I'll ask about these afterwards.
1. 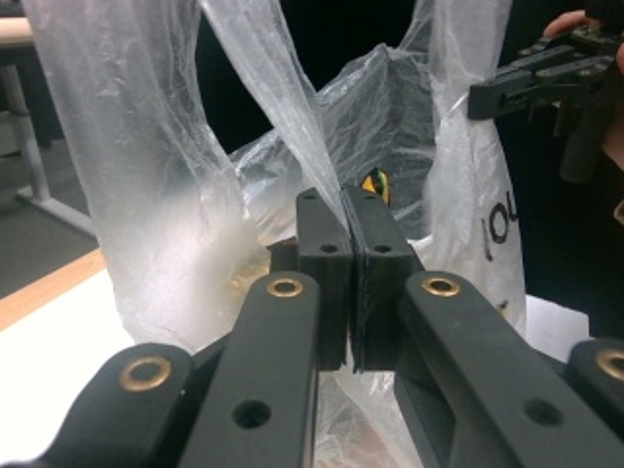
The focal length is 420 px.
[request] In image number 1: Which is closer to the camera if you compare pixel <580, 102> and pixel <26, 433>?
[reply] Pixel <580, 102>.
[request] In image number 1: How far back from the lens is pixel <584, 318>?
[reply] 501 mm.
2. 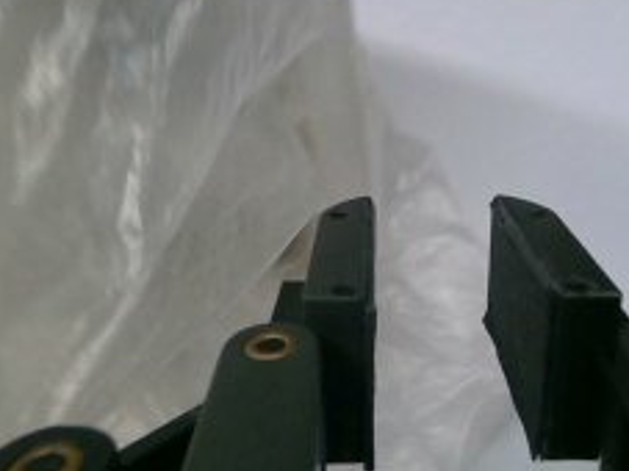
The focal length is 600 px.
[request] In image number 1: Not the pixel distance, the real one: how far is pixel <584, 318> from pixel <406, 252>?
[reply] 524 mm.
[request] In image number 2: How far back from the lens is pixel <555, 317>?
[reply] 72 mm.
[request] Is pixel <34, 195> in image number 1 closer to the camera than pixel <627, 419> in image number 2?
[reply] Nope.
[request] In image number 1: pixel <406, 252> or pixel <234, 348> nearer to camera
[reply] Pixel <234, 348>.
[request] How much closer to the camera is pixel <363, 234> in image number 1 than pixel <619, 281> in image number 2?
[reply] 113 mm.
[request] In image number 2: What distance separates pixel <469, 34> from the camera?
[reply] 320 mm.
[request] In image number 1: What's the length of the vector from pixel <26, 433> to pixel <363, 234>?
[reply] 348 mm.
